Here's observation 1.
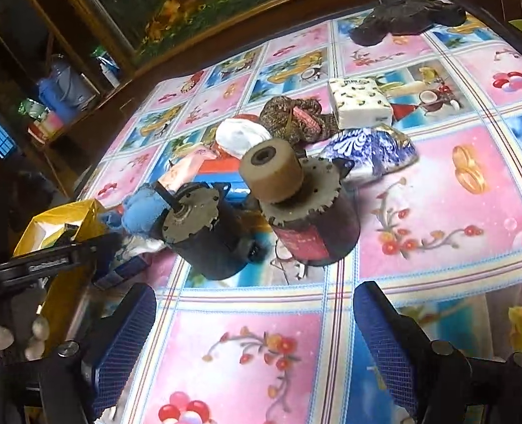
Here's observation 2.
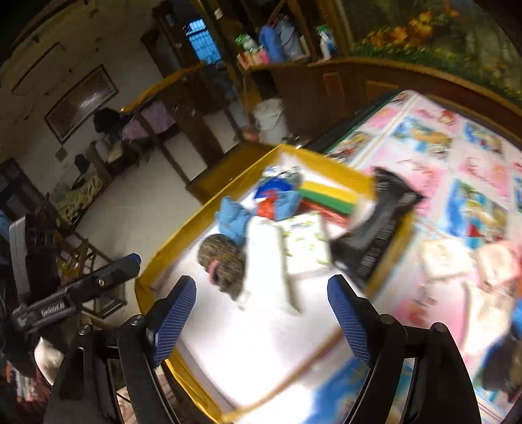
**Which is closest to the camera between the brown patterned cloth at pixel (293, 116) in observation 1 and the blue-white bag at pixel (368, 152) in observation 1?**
The blue-white bag

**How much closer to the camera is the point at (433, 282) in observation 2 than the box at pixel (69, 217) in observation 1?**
11.0 inches

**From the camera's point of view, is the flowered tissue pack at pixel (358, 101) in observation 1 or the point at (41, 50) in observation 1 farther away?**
The point at (41, 50) in observation 1

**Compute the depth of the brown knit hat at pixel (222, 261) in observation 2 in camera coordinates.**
9.0 inches

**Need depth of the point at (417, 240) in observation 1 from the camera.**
8.1 inches

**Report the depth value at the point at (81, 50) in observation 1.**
55.2 inches

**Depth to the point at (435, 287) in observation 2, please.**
6.3 inches

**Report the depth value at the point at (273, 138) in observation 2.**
73.4 inches

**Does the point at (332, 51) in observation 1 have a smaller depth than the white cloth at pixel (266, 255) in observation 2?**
No

